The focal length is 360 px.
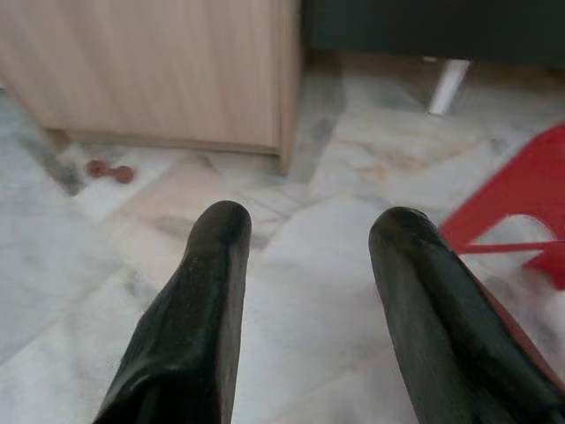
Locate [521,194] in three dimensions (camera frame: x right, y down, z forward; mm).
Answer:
(227, -18, 343)

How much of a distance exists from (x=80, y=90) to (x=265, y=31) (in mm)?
405

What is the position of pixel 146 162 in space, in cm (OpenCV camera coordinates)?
(-33.4, -12.4, 86.4)

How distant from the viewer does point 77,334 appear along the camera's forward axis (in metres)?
0.648

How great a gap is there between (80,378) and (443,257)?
711 millimetres

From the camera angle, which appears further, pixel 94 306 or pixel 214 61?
pixel 94 306

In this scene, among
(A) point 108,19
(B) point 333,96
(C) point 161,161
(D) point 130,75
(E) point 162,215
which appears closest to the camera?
(A) point 108,19

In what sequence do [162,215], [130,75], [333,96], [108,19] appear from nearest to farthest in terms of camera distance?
1. [108,19]
2. [130,75]
3. [162,215]
4. [333,96]

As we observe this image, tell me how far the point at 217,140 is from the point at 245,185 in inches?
4.75

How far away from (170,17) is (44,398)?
652 millimetres

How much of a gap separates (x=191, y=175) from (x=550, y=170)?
0.702 meters

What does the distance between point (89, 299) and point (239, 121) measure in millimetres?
451

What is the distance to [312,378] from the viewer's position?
0.608m

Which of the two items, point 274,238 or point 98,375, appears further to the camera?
point 274,238

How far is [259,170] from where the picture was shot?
0.854 meters

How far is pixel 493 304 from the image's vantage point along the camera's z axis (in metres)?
0.064

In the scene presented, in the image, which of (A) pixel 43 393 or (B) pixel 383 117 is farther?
(B) pixel 383 117

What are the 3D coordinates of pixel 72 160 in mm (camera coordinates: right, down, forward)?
(-517, -129, 867)

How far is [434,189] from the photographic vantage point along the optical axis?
2.707 ft

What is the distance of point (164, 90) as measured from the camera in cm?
68.1

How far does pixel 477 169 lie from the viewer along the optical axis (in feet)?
2.810

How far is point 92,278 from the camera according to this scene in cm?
70.5

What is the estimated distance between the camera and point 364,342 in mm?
640
